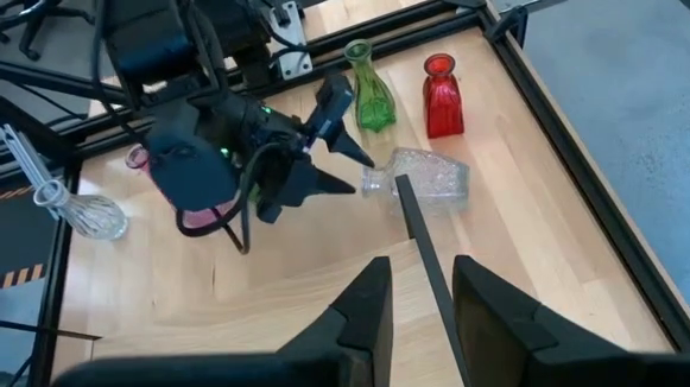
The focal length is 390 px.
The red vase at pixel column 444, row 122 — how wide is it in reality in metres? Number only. 0.044
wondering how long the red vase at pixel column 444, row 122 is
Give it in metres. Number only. 0.113
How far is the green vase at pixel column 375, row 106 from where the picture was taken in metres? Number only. 0.550
